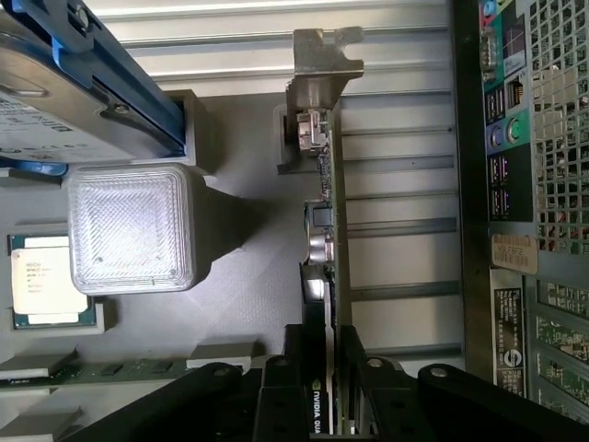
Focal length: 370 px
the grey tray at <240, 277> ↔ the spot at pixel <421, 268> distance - 11.1 centimetres
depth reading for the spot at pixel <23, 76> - 9.7 centimetres
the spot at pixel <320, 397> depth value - 15.3 centimetres
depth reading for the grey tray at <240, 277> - 21.8 centimetres
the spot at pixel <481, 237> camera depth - 20.3 centimetres
